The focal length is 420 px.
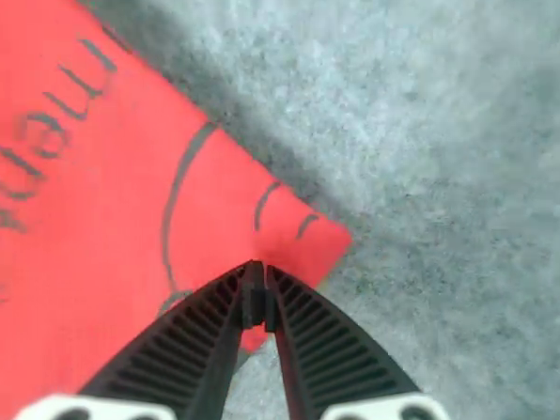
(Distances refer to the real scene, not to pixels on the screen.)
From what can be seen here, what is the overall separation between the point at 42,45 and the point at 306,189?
0.088 meters

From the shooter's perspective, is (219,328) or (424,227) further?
(424,227)

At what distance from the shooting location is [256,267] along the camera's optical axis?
13.0cm

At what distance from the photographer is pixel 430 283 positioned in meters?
0.146

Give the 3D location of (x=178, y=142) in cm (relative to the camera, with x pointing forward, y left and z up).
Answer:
(12.9, 3.1, 2.0)

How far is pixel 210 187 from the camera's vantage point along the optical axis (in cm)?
13.2

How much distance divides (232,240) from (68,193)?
0.052m

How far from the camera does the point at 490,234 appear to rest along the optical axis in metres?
0.143

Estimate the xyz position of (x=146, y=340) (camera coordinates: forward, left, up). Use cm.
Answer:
(9.4, 2.9, -2.8)

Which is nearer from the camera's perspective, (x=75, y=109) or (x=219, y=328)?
(x=219, y=328)

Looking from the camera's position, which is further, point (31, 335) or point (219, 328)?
point (31, 335)

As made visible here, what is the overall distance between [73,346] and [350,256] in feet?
0.317

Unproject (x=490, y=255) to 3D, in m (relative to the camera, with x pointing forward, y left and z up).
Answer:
(0.145, -0.073, -0.016)

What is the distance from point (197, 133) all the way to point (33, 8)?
0.056 meters

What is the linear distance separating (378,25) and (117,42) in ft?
0.257

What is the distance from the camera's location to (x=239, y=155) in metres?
0.130

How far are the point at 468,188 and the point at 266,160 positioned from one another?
68 mm

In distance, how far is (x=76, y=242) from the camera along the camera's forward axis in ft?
0.448

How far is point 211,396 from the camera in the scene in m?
0.090

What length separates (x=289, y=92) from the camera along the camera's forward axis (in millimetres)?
134

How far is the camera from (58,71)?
12.5 cm
